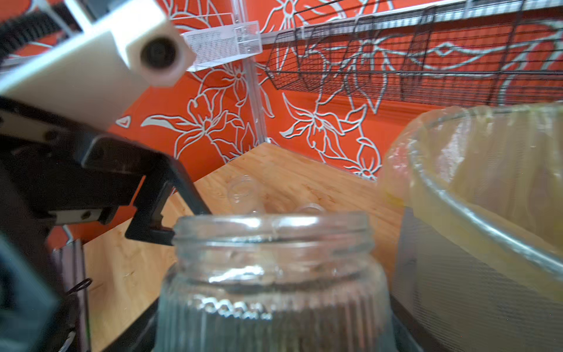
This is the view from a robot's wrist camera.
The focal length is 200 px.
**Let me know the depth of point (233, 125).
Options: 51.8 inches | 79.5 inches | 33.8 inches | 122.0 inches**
33.8 inches

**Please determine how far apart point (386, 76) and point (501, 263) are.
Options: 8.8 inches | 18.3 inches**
18.3 inches

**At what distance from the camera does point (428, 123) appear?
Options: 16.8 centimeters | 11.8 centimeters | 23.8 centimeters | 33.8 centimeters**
23.8 centimeters

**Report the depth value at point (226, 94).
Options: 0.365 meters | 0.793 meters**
0.793 meters

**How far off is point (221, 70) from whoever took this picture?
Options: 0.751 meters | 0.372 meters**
0.751 meters

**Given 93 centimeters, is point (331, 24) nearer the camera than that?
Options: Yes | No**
Yes

